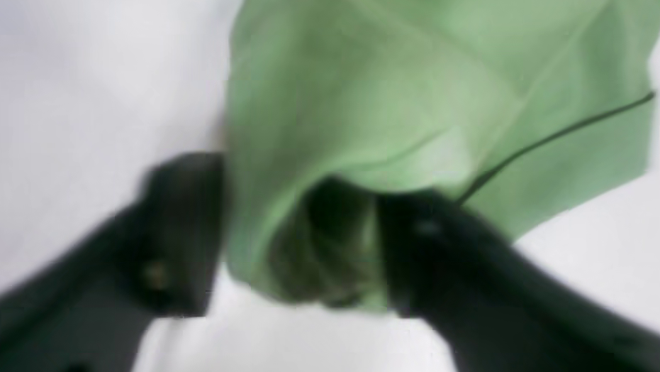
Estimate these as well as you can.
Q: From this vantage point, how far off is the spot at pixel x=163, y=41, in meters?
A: Around 0.190 meters.
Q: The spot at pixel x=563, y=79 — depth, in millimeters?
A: Around 210 millimeters.
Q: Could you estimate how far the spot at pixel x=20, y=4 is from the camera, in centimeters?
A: Around 17.9 centimeters.
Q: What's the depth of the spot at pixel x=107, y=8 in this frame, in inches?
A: Around 7.3 inches.
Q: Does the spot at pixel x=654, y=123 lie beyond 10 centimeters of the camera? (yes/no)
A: Yes.
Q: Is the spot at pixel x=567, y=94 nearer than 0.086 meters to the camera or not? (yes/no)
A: No.
